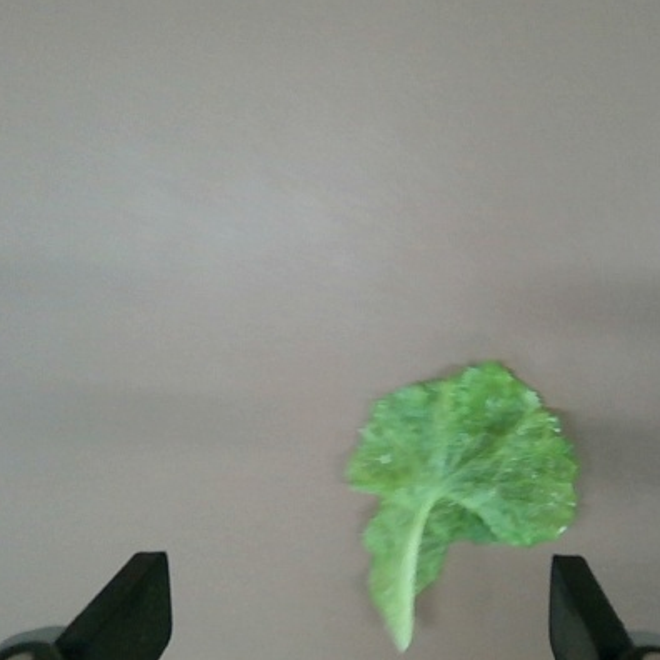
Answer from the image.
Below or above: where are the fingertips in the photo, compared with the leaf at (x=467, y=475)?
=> Below
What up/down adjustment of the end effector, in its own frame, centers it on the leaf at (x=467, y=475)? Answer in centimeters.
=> down: 3.0
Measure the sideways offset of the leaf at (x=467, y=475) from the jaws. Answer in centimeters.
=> right: 4.9
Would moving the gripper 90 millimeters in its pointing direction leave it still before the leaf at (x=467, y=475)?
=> Yes
